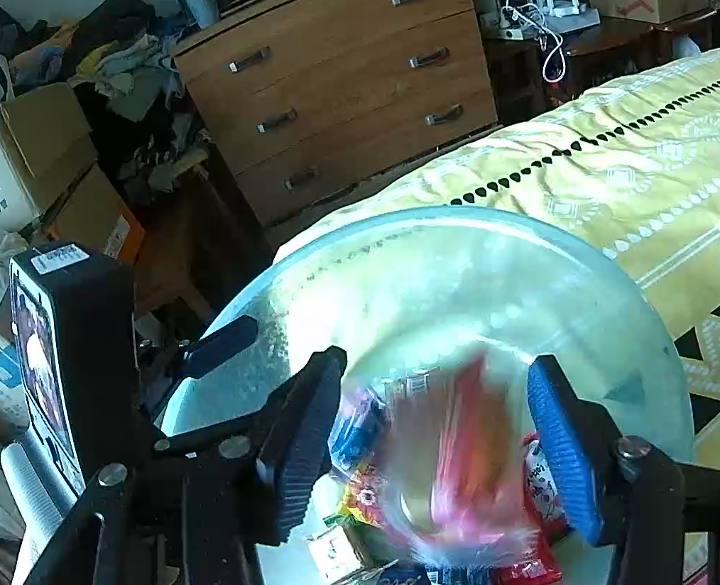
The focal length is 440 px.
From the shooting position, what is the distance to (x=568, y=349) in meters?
0.335

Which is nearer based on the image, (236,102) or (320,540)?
(320,540)

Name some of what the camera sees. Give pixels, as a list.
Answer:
- red packet [464,469]

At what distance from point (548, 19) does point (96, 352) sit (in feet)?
4.520

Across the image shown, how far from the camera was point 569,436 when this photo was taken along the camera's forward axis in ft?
0.276

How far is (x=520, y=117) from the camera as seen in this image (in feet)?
4.079

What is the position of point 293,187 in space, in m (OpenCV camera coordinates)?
(-0.180, -0.272, 1.120)

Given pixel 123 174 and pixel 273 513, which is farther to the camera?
pixel 123 174

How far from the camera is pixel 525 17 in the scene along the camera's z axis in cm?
100.9

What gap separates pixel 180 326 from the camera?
1.037m

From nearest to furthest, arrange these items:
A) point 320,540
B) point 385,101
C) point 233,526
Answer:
point 233,526 → point 320,540 → point 385,101

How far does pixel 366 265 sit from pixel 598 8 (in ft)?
4.655

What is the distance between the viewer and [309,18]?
2.827ft

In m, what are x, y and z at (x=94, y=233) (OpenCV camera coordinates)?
(-0.558, -0.105, 0.780)

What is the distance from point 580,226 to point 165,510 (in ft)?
1.505

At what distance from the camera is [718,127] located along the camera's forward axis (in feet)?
1.408

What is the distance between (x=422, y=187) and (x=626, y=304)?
0.386 meters

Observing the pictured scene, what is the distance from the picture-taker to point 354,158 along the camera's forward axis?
1.113m
